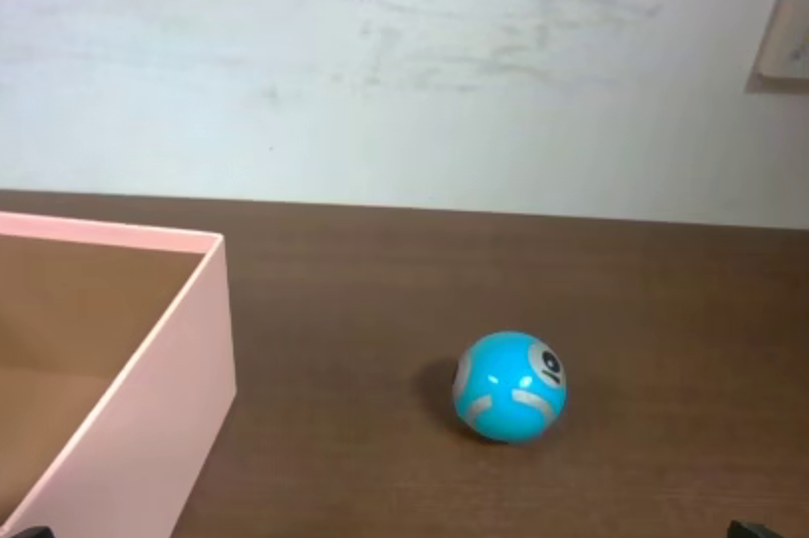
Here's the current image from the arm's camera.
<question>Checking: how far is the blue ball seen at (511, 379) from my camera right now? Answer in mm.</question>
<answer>326 millimeters.</answer>
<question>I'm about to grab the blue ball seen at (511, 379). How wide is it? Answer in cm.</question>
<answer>5.6 centimeters.</answer>
